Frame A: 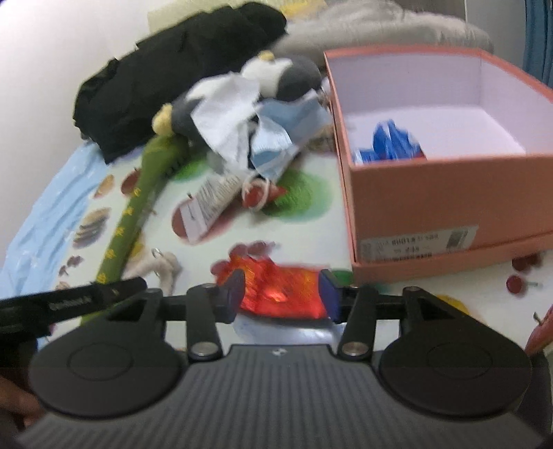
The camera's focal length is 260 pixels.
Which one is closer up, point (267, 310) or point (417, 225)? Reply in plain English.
Point (417, 225) is nearer the lens.
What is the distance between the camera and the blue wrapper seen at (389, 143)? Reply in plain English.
It's roughly 20.8 cm from the lens.
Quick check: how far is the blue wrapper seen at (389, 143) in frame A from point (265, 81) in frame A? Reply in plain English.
Somewhere around 28.4 cm.
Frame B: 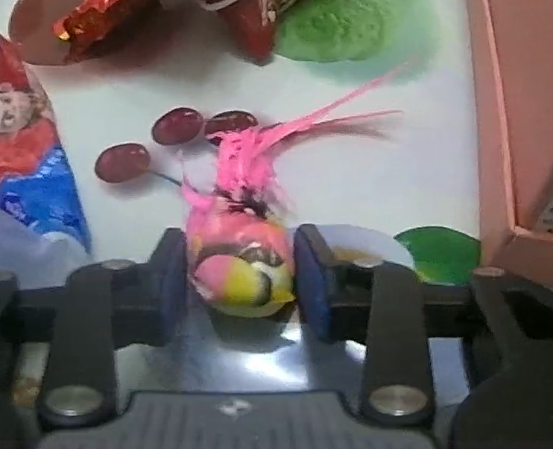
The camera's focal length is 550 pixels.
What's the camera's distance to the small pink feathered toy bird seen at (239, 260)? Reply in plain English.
Looks like 13.6 cm.
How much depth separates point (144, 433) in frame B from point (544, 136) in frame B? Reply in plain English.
Roughly 7.1 cm farther from the camera.
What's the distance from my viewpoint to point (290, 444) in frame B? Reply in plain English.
About 5.6 cm.
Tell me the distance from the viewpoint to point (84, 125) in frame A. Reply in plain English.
Around 54.2 cm.
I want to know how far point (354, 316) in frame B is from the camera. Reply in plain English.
Roughly 10.4 cm.
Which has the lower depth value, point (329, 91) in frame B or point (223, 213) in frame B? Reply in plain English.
It's point (223, 213) in frame B.
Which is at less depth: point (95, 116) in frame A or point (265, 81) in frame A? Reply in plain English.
Point (265, 81) in frame A is closer to the camera.
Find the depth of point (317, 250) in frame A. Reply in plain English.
It's about 24.4 cm away.
